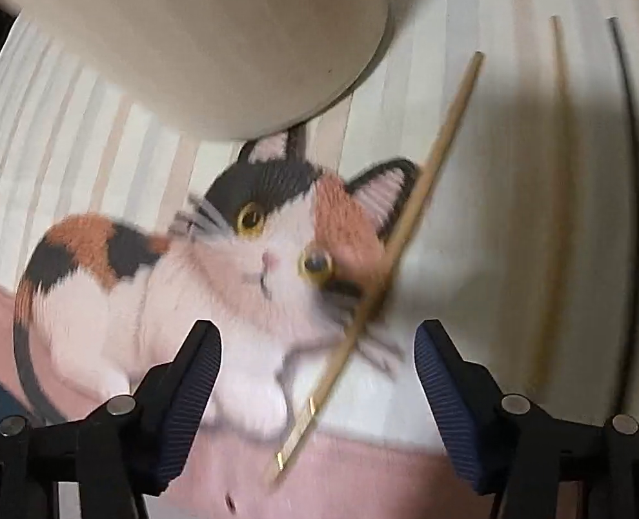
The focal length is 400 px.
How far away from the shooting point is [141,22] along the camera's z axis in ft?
0.322

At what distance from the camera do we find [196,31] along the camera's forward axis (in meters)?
0.109

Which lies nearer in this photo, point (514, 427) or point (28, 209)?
point (514, 427)

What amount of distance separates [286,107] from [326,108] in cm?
2.6

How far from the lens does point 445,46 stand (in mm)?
170

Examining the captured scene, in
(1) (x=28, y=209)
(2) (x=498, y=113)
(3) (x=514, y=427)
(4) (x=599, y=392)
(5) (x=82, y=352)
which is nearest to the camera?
(3) (x=514, y=427)

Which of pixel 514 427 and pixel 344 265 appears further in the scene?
pixel 344 265

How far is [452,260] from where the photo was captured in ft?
0.526

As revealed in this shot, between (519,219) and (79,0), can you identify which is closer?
(79,0)

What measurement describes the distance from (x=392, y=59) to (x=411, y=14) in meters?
0.032

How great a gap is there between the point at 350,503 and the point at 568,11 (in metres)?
0.275

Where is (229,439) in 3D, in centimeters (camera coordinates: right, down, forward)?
(-4.4, 8.9, 17.7)

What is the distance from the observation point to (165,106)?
0.157 meters

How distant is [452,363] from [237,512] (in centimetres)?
15.3

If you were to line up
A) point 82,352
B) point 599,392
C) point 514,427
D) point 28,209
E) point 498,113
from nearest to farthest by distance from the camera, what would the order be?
point 514,427 < point 599,392 < point 498,113 < point 82,352 < point 28,209

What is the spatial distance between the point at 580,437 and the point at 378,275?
11.3 centimetres

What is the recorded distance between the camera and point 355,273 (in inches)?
6.73

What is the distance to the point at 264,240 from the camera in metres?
0.184

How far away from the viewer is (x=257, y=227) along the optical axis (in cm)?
18.5

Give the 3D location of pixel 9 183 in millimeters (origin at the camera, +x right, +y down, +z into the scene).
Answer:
(-263, -58, 254)

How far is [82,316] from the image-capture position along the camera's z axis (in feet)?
0.691

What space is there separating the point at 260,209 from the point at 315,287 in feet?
0.151

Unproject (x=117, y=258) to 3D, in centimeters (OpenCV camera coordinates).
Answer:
(-11.6, 0.1, 20.7)
